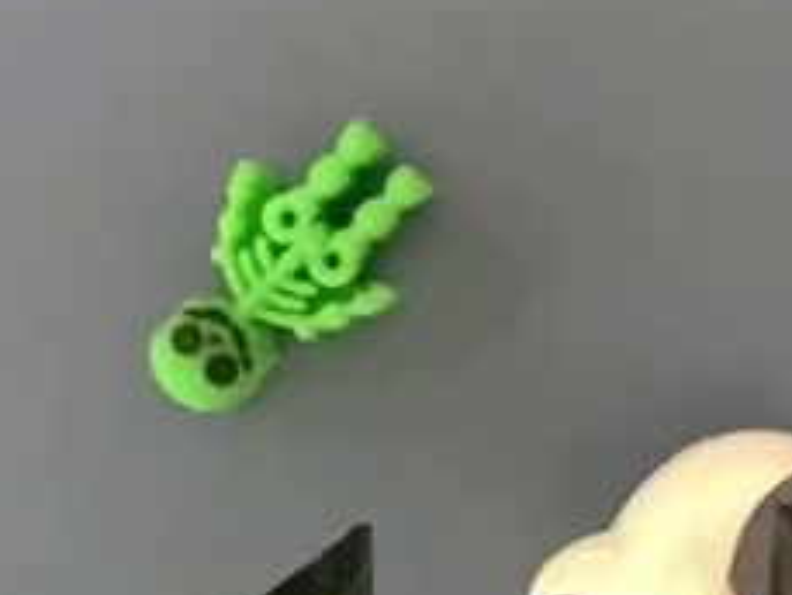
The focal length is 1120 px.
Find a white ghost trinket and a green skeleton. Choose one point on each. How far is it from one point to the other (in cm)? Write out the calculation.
White ghost trinket: at (645, 575), depth ~ 11.7 cm
Green skeleton: at (299, 233), depth ~ 11.3 cm
Gap across the image ~ 5.0 cm
Depth gap = 11.7 - 11.3 = 0.4 cm
Straight-line distance = sqrt(gap across the image**2 + depth gap**2) = sqrt(5.0**2 + 0.4**2) = 5.0 cm
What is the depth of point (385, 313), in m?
0.12
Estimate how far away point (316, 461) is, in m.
0.13
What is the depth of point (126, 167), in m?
0.12
